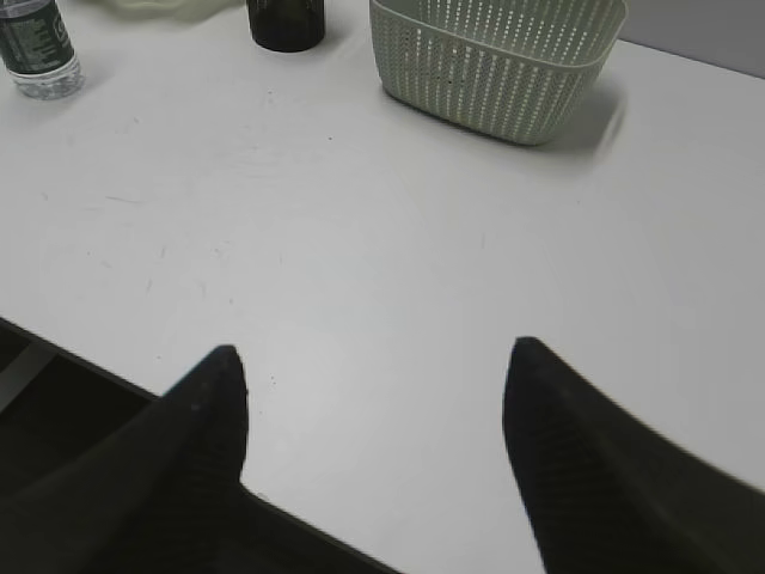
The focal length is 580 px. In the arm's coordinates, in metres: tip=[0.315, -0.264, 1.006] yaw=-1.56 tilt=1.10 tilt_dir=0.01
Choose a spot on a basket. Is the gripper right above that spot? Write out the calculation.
Basket: pixel (496, 61)
Where the gripper would land: below the picture
Gap right in the picture ≈ 0.099 m
Gap up in the picture ≈ 0.351 m
Picture right, in the arm's axes = (cos(yaw), sin(yaw)) = (cos(-1.56), sin(-1.56)) = (0.011, -1.000)
Picture up, in the arm's axes = (-sin(yaw), cos(yaw)) = (1.000, 0.011)
Move = gap right · picture right + gap up · picture up = 0.099 · (0.011, -1.000) + 0.351 · (1.000, 0.011) = (0.352, -0.095) m
Target = tip + move = (0.315, -0.264) + (0.352, -0.095) = (0.667, -0.359) m
Distance to move = √(0.352² + (-0.095)²) = 0.365 m
Lined up (within 0.02 m)? 0.365 ≥ 0.02, so no
